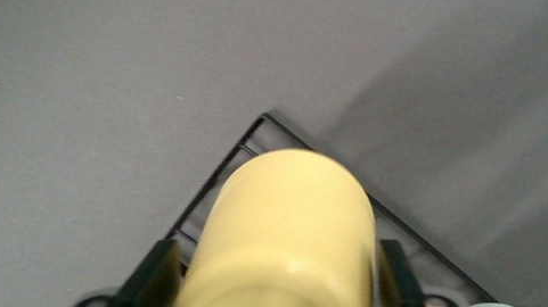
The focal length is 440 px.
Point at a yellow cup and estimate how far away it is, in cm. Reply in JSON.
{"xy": [274, 305], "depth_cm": 12.0}
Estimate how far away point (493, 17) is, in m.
0.288
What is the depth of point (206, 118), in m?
0.309
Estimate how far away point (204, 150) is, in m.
0.312
